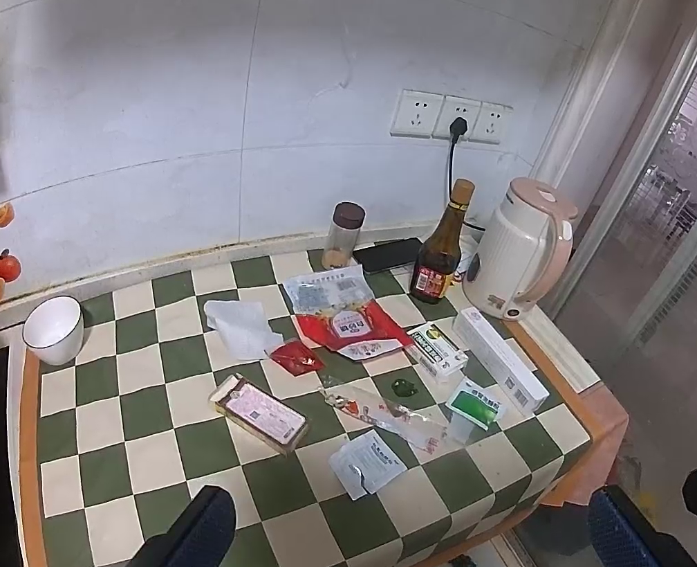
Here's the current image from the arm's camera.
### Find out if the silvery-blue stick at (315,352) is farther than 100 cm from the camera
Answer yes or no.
Not visible

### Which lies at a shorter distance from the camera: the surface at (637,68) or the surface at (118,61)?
surface at (118,61)

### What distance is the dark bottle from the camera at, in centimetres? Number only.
69.4

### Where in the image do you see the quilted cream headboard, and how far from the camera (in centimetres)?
Quilted cream headboard not visible

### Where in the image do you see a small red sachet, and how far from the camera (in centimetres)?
(295,358), 60.1 cm

